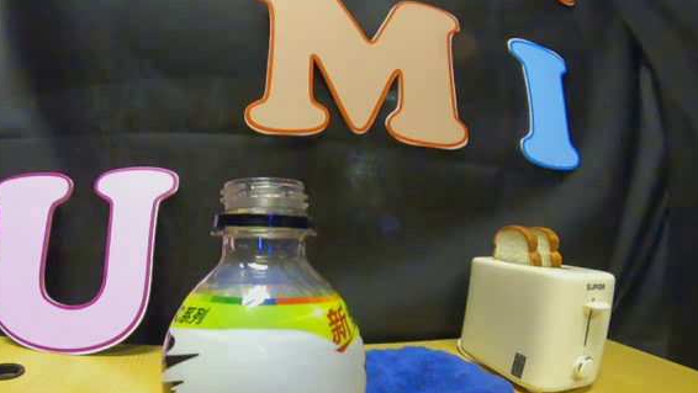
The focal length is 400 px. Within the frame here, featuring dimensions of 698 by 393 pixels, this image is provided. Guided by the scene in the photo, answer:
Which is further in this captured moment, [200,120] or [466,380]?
[200,120]

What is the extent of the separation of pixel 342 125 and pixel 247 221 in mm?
428

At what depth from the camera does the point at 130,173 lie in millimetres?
421

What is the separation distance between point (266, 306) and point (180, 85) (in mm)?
457

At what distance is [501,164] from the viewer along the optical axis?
59.4 cm

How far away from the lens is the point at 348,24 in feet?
1.705

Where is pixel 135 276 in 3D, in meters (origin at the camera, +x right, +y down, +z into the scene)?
(-0.246, 0.098, 0.398)

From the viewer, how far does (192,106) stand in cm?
45.3

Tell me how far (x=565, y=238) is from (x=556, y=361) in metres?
0.379

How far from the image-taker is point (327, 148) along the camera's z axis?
1.629ft

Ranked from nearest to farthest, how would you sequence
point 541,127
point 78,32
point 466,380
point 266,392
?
point 266,392
point 466,380
point 78,32
point 541,127

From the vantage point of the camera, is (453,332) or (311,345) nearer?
(311,345)

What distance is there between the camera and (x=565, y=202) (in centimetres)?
64.5

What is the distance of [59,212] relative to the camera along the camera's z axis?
1.290 ft

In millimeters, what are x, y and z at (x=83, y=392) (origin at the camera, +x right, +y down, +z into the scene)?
(-241, 197, 258)

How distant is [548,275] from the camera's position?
1.159 feet

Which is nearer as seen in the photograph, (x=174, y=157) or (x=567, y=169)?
(x=174, y=157)

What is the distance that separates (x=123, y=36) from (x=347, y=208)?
0.401 metres

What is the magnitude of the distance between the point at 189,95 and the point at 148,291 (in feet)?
0.916

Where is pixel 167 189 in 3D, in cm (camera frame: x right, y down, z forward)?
(-21.1, -1.7, 43.0)

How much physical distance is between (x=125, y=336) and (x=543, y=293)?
46.6 centimetres

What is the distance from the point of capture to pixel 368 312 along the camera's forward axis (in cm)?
50.5

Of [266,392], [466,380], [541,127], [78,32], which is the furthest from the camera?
[541,127]
